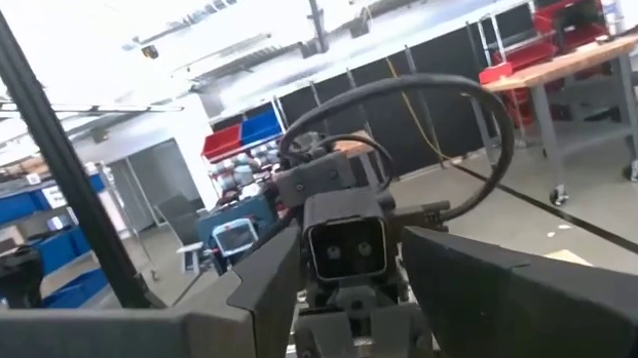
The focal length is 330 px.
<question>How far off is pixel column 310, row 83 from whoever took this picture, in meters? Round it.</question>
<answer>The distance from the camera to pixel column 310, row 83 is 4.72 meters.</answer>
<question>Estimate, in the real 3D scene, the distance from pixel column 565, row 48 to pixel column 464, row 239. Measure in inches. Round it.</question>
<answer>The segment joining pixel column 565, row 48 and pixel column 464, row 239 has a length of 180 inches.</answer>
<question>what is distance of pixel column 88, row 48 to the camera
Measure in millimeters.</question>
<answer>The range from the camera to pixel column 88, row 48 is 3650 millimeters.</answer>
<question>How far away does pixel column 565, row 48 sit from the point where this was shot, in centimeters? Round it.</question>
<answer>In camera coordinates, pixel column 565, row 48 has a depth of 356 centimeters.</answer>
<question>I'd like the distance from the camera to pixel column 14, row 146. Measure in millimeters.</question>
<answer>The estimated depth of pixel column 14, row 146 from the camera is 3627 millimeters.</answer>
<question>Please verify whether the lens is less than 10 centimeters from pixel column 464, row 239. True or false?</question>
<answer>true</answer>
